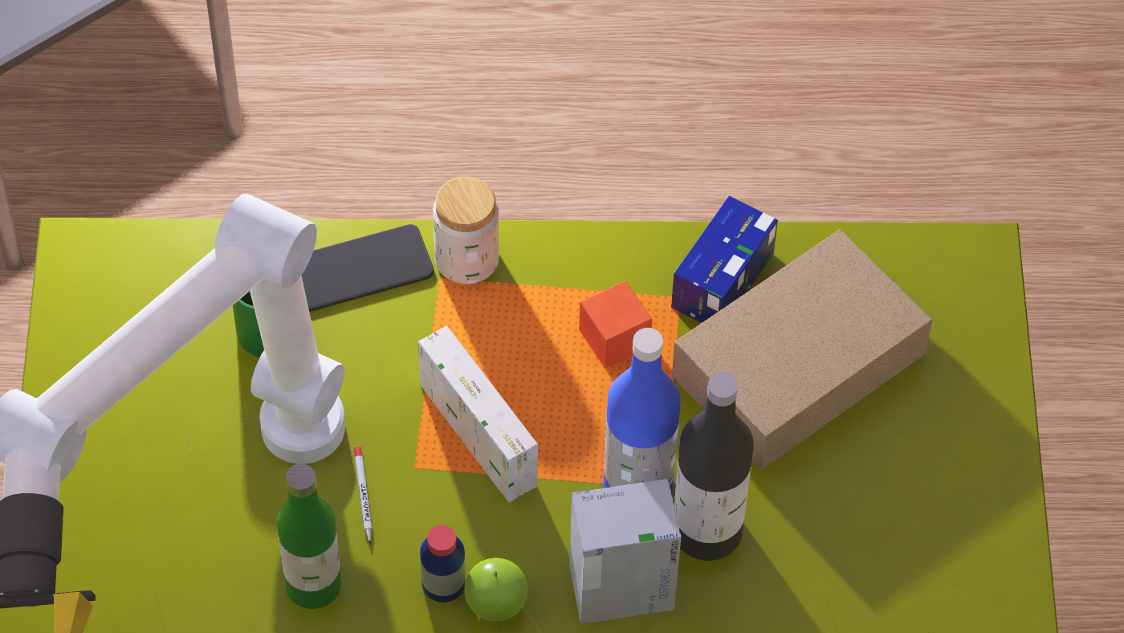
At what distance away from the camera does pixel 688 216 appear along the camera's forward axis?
4498mm

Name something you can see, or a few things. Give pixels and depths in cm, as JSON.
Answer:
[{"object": "bottle", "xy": [308, 542], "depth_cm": 318.2}, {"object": "jar", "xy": [466, 230], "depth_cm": 343.3}]

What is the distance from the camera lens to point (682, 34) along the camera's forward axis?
15.340 feet

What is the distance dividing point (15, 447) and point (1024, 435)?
1.119 meters

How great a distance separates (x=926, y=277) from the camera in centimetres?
353.8

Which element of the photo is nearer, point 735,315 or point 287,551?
point 287,551

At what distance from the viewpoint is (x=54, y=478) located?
3.008m

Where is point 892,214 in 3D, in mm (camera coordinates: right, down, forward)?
(478, -147, 4504)

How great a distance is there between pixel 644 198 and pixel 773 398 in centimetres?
118.5

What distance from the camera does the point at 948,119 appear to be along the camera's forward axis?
4597mm

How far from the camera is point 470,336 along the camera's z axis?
3.487 meters

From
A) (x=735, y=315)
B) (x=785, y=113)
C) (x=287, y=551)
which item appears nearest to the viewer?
(x=287, y=551)

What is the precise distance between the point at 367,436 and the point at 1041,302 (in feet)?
4.458

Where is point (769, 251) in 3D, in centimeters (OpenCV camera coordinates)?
(23.5, -7.4, 352.6)

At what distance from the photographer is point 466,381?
334.7 cm

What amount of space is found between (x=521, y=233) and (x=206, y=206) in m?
1.045

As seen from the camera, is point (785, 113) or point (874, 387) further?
point (785, 113)

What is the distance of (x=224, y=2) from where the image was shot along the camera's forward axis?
4300 millimetres
